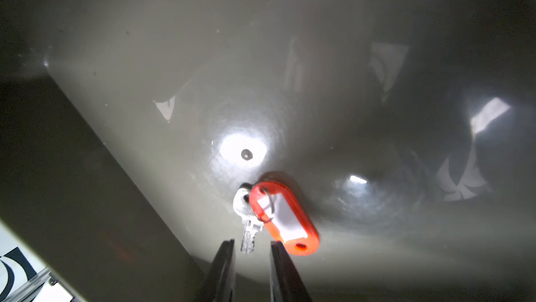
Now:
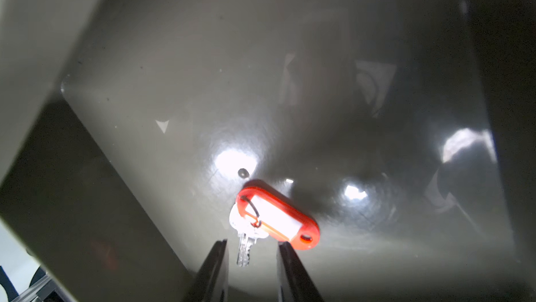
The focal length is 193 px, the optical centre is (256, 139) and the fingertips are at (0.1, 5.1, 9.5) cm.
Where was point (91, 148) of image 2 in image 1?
[83, 129]
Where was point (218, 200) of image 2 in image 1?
[220, 185]
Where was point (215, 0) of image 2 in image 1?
out of view
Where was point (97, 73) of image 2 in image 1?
[81, 45]
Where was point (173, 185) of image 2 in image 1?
[172, 168]
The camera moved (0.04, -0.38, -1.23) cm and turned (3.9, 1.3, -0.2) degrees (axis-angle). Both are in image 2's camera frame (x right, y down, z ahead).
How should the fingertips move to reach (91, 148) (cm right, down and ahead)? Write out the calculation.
Match in image 1: (83, 129)
Lens distortion: small
Corrected for the turn = (83, 129) rotated by (-3.9, -1.3, 0.2) degrees = (75, 141)
Disparity in x = 75 − 91 = -16 px
Pixels from centre = 75 − 256 = -181 px
Depth = (focal length × move right − pixels from centre × move ahead) ÷ disparity = (193 × 0.04 − (-181) × (-1.23)) ÷ (-16) = (7.72 − 222.63) ÷ (-16) = -214.91 ÷ (-16) = 13.4 cm
Right of the camera = (x − centre x) × depth ÷ focal length = (91 − 256) × 13.4 ÷ 193 = -11.5 cm
Down from the camera = (y − centre y) × depth ÷ focal length = (148 − 139) × 13.4 ÷ 193 = 0.6 cm
From the fingertips = (right, down, depth) − fingertips = (-11.5, 0.6, 13.4) − (0.1, 5.1, 9.5) = (-11.6, -4.5, 3.9) cm
Between the fingers? no
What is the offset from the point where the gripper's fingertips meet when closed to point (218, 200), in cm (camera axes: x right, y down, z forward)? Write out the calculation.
Match in image 1: (220, 185)
Lens distortion: small
Corrected for the turn = (220, 185) rotated by (-3.9, -1.3, 0.2) degrees = (215, 199)
Disparity in x = 215 − 218 = -3 px, too small to triangulate
Depth by eye ≈ 11.6 cm
Right of the camera ≈ -2.3 cm
Down from the camera ≈ 3.4 cm
From the fingertips = (right, down, depth) − fingertips = (-2.3, 3.4, 11.6) − (0.1, 5.1, 9.5) = (-2.4, -1.7, 2.1) cm
Between the fingers? no
